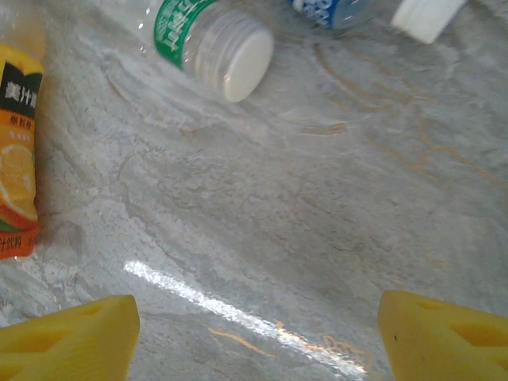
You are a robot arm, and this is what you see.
**Question:** Asked which side of the white cap seen at (422, 19) the orange juice bottle seen at (21, 29) is on, which answer would be a lie, left or right?
**Answer:** right

**Question:** A hand sweeping in sideways from the right side of the frame would come level with which one first, the orange juice bottle seen at (21, 29) or the white cap seen at (422, 19)?
**Answer:** the white cap

**Question:** If the gripper traveled in a straight line from the camera to each object, which trip would be longer, the white cap seen at (422, 19) or the orange juice bottle seen at (21, 29)?
**Answer:** the orange juice bottle

